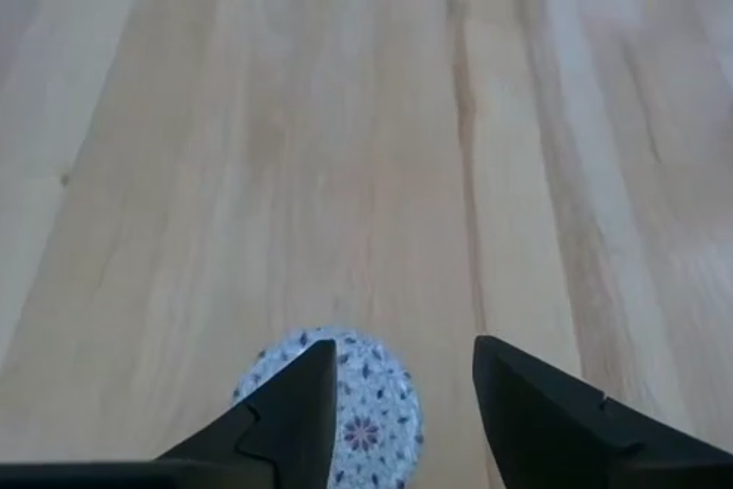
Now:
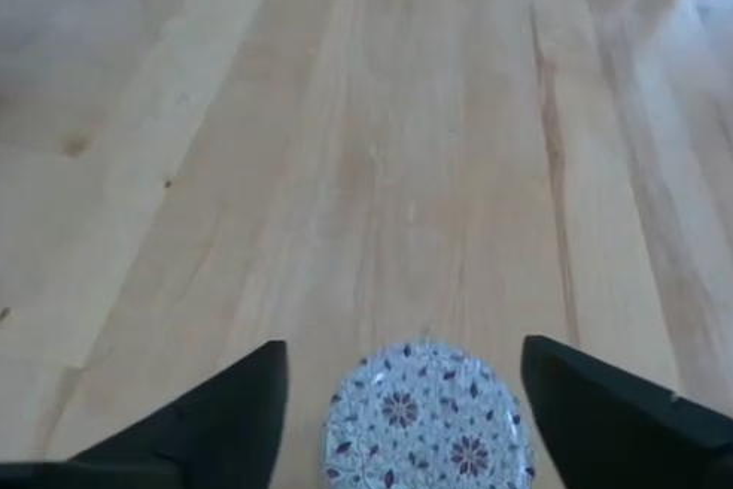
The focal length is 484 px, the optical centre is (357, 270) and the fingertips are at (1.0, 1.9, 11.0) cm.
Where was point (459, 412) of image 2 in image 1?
[352, 394]
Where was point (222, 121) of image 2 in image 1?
[116, 105]
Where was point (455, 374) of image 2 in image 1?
[348, 358]
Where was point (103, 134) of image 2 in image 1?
out of view
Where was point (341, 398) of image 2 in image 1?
[239, 393]
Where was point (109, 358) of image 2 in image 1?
[23, 367]
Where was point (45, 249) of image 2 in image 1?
out of view
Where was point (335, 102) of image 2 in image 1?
[237, 72]
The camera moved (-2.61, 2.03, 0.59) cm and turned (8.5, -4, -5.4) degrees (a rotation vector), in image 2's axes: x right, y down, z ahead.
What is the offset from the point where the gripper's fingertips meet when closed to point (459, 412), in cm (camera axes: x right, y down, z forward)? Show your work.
In image 1: (352, 394)
Lens distortion: small
Corrected for the turn = (352, 394) rotated by (-8.5, 4, 5.4) degrees = (371, 475)
Shift in x = 371 − 459 = -88 px
Pixels from centre = 371 − 357 = 14 px
Depth = (focal length × move right − pixels from centre × move ahead) / shift = (484 × (-2.61) − 14 × 0.59) / (-88) = (-1263.24 − 8.26) / (-88) = -1271.5 / (-88) = 14.4 cm
Right of the camera = (x − centre x) × depth / focal length = (459 − 357) × 14.4 / 484 = 3.0 cm
Down from the camera = (y − centre y) × depth / focal length = (412 − 270) × 14.4 / 484 = 4.2 cm
Offset = (right, down, depth) − fingertips = (3.0, 4.2, 14.4) − (1.0, 1.9, 11.0) = (2.0, 2.3, 3.4) cm
Is that point where the fingertips would close? no
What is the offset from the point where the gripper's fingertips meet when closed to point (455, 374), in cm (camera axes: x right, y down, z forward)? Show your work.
In image 1: (348, 358)
Lens distortion: small
Corrected for the turn = (348, 358) rotated by (-8.5, 4, 5.4) degrees = (370, 435)
Shift in x = 370 − 455 = -85 px
Pixels from centre = 370 − 357 = 13 px
Depth = (focal length × move right − pixels from centre × move ahead) / shift = (484 × (-2.61) − 13 × 0.59) / (-85) = (-1263.24 − 7.67) / (-85) = -1270.91 / (-85) = 15.0 cm
Right of the camera = (x − centre x) × depth / focal length = (455 − 357) × 15.0 / 484 = 3.0 cm
Down from the camera = (y − centre y) × depth / focal length = (374 − 270) × 15.0 / 484 = 3.2 cm
Offset = (right, down, depth) − fingertips = (3.0, 3.2, 15.0) − (1.0, 1.9, 11.0) = (2.0, 1.3, 4.0) cm
Is that point where the fingertips would close? no
